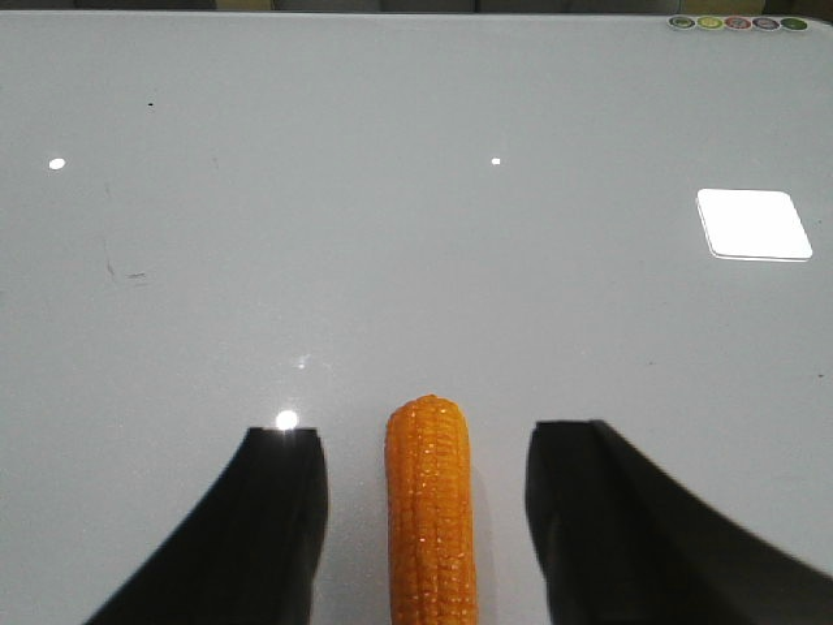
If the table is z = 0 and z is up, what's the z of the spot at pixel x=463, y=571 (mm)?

37 mm.

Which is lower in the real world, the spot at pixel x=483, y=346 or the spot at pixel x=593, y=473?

The spot at pixel x=483, y=346.

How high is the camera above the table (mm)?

332 mm.

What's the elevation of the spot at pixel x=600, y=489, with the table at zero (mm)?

240 mm.

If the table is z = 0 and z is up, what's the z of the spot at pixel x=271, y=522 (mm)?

246 mm.

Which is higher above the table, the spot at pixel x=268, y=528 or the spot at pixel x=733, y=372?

The spot at pixel x=268, y=528.

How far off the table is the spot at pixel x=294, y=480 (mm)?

242 mm.

